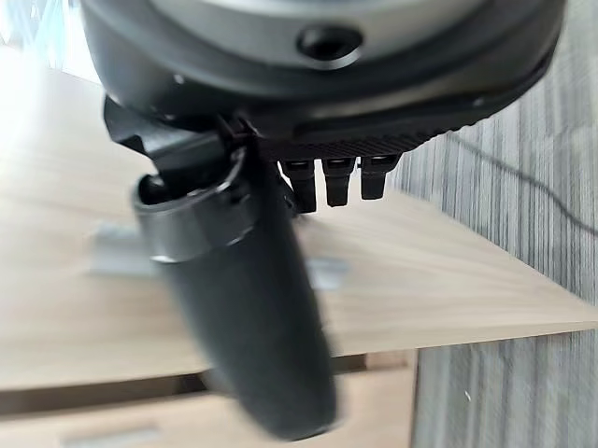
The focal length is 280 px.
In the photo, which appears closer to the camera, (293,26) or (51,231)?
(293,26)

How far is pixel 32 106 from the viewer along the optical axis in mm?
169

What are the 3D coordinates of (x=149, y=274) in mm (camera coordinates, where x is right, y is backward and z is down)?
(-51, -98, 14)

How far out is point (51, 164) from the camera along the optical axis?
13.9cm

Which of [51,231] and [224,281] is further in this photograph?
[51,231]

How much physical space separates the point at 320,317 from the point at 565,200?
27.85 inches

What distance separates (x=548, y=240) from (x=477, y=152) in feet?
0.851

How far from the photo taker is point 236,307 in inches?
2.43

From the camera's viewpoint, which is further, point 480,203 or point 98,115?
point 480,203

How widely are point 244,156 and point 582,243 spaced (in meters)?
0.709

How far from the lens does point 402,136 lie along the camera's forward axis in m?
0.067

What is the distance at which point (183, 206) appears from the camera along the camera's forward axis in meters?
0.054

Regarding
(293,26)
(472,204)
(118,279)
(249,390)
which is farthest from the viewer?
(472,204)

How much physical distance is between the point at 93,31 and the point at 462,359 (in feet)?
2.679

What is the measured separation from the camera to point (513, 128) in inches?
25.11

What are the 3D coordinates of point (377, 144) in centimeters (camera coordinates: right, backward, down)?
(2.0, -7.0, -2.2)

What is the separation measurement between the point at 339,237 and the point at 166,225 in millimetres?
133

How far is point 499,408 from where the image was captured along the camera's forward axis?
59.0 centimetres

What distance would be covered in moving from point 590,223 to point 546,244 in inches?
3.00

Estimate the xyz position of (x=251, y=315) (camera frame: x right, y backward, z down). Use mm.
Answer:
(-10, -63, 18)

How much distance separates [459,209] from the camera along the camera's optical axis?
72.4cm

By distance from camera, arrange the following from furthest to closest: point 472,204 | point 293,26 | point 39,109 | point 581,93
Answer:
point 472,204 > point 581,93 > point 39,109 > point 293,26

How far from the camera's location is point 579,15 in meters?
0.545
